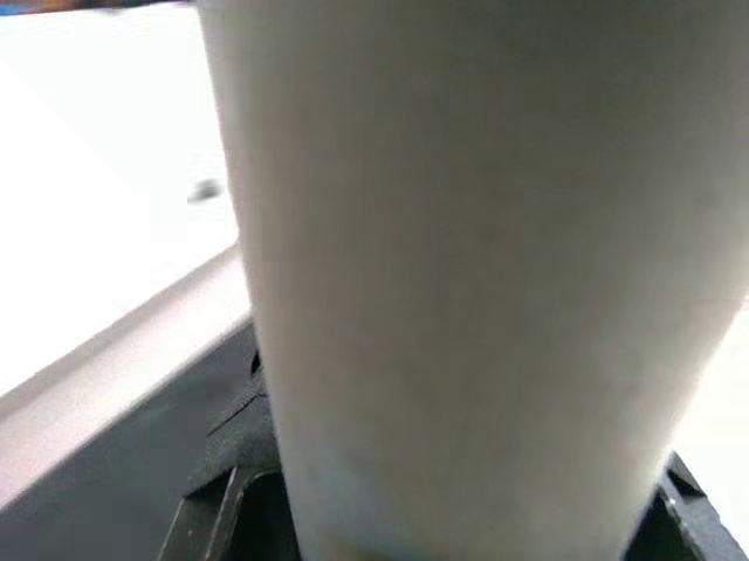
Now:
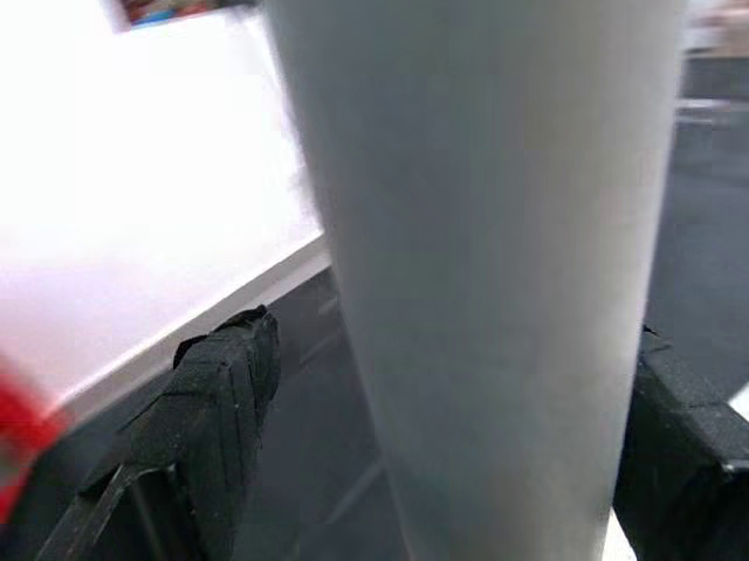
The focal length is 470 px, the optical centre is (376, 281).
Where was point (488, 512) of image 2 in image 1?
out of view
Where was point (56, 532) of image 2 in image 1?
on the gripper
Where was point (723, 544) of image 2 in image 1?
out of view
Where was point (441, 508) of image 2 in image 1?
out of view
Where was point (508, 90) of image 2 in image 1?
out of view
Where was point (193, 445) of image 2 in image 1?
on the gripper
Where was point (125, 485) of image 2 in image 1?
on the gripper
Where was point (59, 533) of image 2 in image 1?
on the gripper
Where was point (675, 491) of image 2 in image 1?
on the gripper
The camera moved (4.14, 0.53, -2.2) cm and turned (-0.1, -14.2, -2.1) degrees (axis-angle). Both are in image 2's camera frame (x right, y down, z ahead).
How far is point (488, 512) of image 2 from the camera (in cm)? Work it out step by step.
In image 1: out of view, so can't triangulate
Depth by eye ≈ 6.5 cm
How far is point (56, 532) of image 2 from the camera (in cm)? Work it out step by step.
In image 1: it moves with the camera, so can't triangulate
Depth by eye ≈ 5.4 cm
